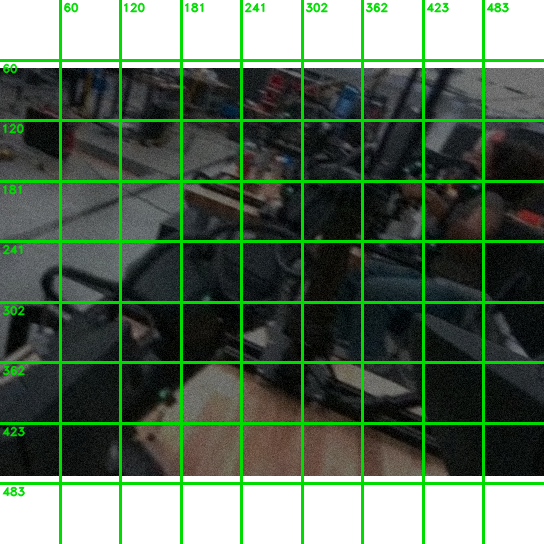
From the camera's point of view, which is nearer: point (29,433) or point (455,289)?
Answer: point (29,433)
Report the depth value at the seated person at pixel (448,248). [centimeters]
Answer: 198 centimeters
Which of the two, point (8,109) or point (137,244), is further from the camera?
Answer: point (8,109)
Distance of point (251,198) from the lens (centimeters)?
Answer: 192 centimeters
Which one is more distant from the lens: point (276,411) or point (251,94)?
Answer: point (251,94)
